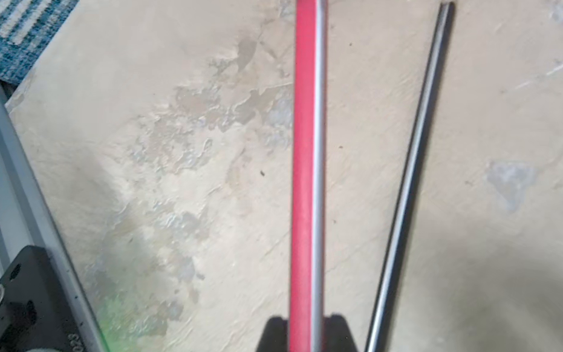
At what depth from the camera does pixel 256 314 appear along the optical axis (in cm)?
19.1

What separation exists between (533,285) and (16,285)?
28.5cm

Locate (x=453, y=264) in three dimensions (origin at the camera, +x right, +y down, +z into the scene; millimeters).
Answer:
(63, 29, 152)

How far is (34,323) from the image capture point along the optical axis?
0.255m

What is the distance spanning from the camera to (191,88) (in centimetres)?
25.6

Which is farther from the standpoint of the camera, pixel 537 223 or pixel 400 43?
pixel 400 43

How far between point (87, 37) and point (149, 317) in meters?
0.233

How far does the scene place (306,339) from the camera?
86 mm

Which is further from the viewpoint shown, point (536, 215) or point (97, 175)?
point (97, 175)

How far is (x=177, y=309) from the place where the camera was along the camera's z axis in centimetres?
21.6

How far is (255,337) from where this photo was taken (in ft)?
0.618

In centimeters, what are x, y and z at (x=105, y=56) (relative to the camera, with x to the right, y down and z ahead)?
(-13.7, -8.9, 32.0)

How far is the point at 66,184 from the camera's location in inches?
11.69

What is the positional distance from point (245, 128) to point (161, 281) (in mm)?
86

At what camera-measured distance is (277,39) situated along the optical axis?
0.747ft

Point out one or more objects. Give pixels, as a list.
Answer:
- red pencil (307,131)

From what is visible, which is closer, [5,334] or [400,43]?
[400,43]

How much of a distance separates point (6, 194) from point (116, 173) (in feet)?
0.418
